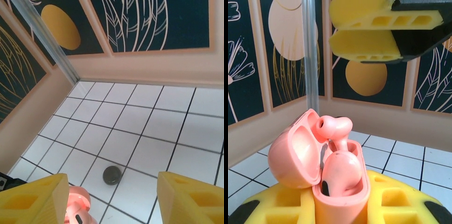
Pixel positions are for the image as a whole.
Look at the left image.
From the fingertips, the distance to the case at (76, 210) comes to 7.0 centimetres.
